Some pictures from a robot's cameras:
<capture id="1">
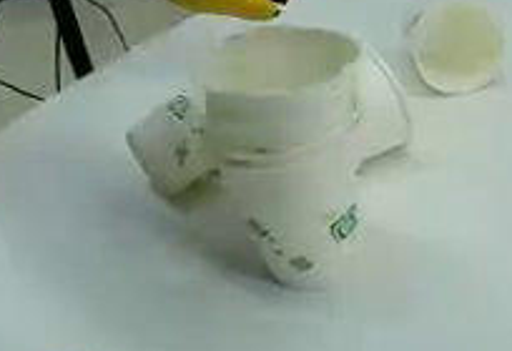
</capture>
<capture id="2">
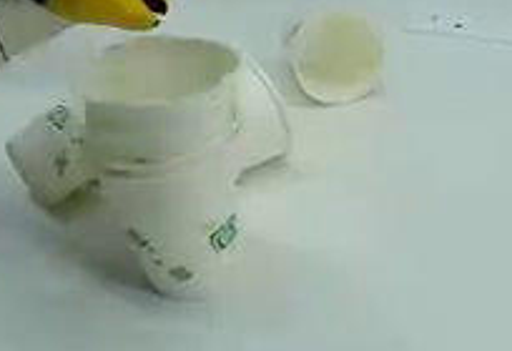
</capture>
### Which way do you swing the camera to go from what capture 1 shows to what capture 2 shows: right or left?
Right.

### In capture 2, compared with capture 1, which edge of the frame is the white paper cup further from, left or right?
Right.

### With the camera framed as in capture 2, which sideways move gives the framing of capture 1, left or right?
Left.

